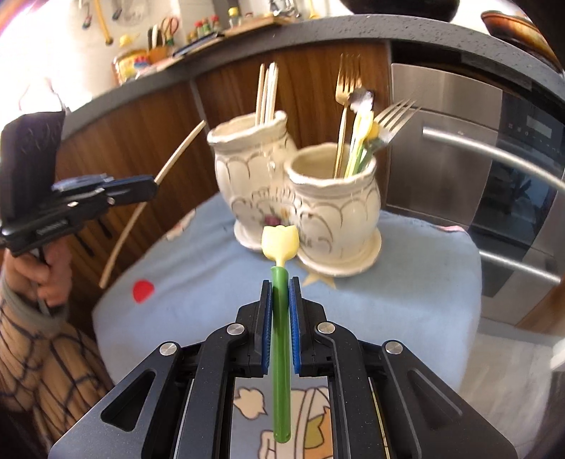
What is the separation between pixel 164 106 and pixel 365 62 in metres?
0.450

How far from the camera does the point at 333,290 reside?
21.9cm

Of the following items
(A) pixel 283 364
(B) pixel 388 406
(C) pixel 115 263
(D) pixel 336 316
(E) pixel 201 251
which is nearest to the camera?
(B) pixel 388 406

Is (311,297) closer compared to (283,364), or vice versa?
(283,364)

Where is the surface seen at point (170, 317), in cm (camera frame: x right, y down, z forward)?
(-13.3, 10.3, 22.0)

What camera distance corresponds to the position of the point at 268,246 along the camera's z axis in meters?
0.140

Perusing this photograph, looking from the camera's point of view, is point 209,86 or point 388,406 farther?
point 209,86

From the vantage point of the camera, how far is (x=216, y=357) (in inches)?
2.44

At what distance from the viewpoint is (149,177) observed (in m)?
0.160

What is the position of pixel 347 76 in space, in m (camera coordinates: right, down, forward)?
(0.069, -0.163, 0.185)

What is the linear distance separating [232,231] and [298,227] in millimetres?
144

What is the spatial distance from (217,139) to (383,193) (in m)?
0.356

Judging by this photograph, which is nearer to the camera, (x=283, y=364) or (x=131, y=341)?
(x=283, y=364)

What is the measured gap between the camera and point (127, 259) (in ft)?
1.437

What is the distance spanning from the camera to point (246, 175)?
19.3 cm

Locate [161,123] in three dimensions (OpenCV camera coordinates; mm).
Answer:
(-293, -260, 430)

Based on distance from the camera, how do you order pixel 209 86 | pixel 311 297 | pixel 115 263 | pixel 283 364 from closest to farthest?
pixel 283 364
pixel 311 297
pixel 115 263
pixel 209 86

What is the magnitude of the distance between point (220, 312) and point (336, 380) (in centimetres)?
18.9

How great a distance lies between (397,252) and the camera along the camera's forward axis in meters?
0.232

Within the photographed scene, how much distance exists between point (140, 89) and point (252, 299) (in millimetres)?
479

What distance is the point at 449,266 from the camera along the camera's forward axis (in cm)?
20.0

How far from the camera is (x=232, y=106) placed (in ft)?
1.514
